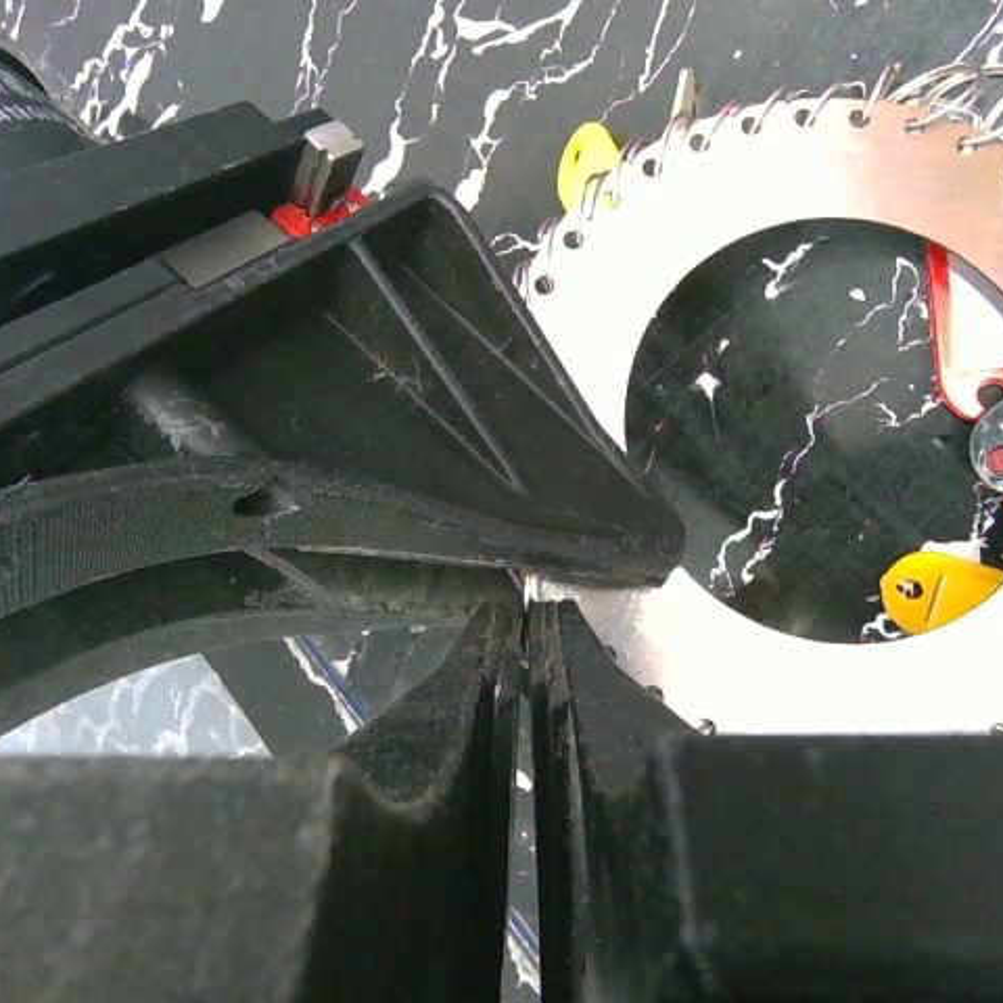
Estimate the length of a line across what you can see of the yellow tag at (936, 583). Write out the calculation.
Real size: about 2.2 cm
Endpoints: (888, 613), (972, 562)
Size in the image = sqrt((972 - 888)^2 + (613 - 562)^2) = 98 px
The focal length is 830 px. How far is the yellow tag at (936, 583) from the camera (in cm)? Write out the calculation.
Depth = focal length * real size / size in the image = 830 * 2.2 / 98 = 18.6 cm
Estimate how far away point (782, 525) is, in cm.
21.4
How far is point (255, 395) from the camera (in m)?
0.12
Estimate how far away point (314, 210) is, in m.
0.14
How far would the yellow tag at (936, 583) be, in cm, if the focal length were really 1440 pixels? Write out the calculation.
Depth = focal length * real size / size in the image = 1440 * 2.2 / 98 = 32.3 cm
